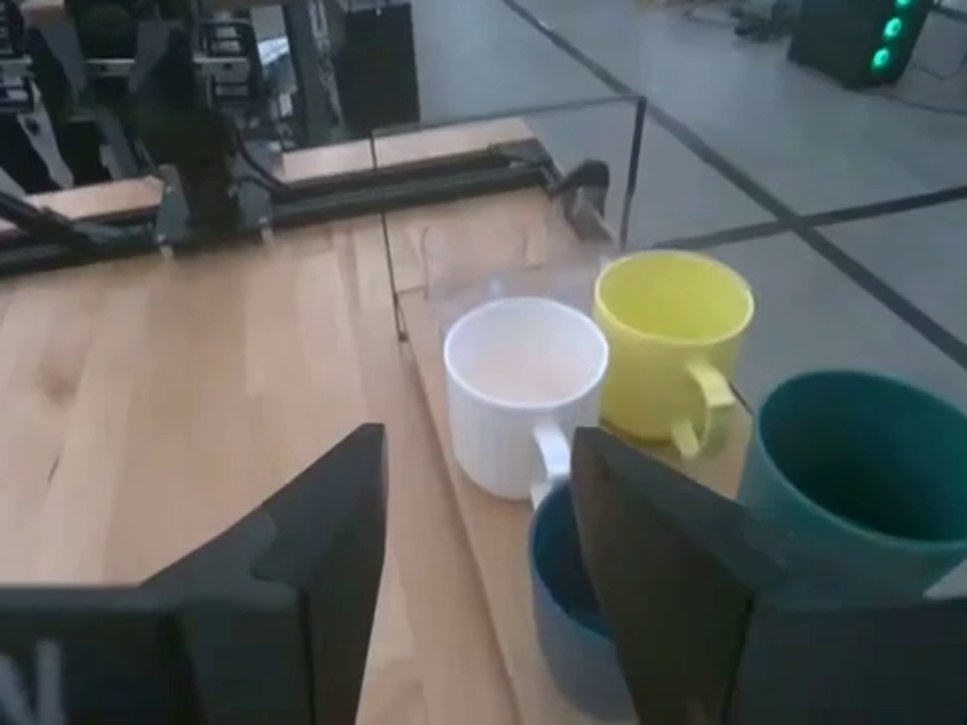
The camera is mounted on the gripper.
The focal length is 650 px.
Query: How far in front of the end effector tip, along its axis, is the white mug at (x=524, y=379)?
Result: 23.2cm more.
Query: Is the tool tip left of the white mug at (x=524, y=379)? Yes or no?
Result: Yes.
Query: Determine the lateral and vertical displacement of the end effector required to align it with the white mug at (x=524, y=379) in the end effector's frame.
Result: You'd move 4.6cm to the right and 8.0cm down.
